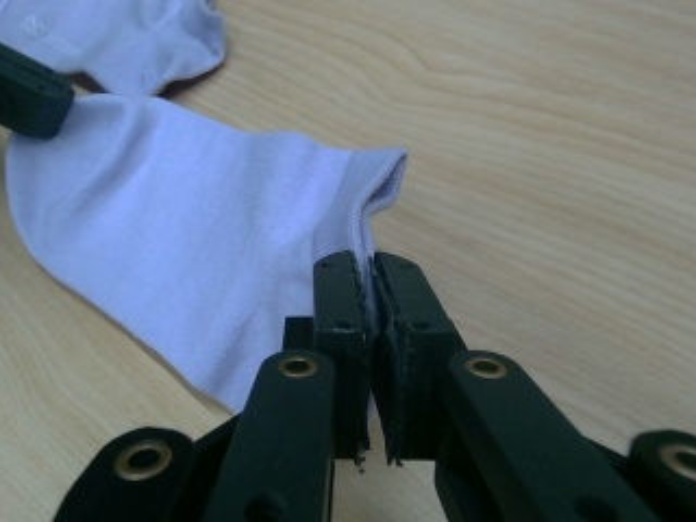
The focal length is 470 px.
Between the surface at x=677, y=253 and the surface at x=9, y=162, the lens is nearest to the surface at x=677, y=253.
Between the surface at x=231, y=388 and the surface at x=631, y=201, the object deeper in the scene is the surface at x=631, y=201.
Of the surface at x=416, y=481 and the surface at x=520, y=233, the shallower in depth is the surface at x=416, y=481.
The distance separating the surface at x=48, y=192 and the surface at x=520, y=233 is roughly 7.2 inches.
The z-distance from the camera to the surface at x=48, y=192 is 7.3 inches.
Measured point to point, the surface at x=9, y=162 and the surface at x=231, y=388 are 5.8 inches apart.
